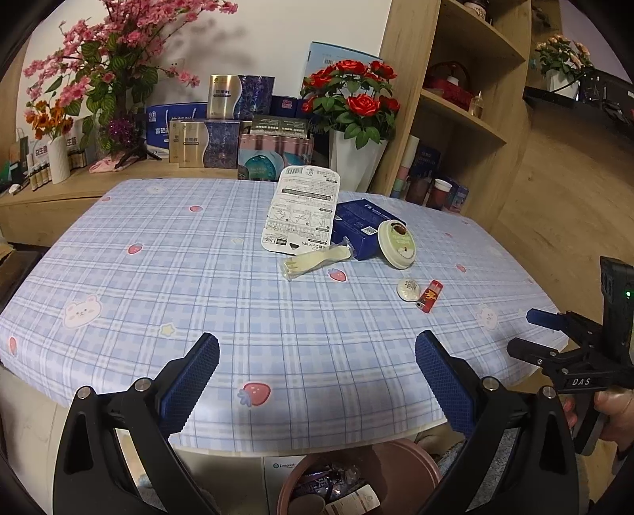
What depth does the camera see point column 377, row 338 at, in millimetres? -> 275 mm
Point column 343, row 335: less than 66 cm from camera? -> yep
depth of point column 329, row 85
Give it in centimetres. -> 49.7 cm
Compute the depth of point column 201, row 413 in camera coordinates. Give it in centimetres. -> 16.7 cm
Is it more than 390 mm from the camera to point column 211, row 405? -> nope
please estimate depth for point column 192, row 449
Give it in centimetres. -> 15.3 cm
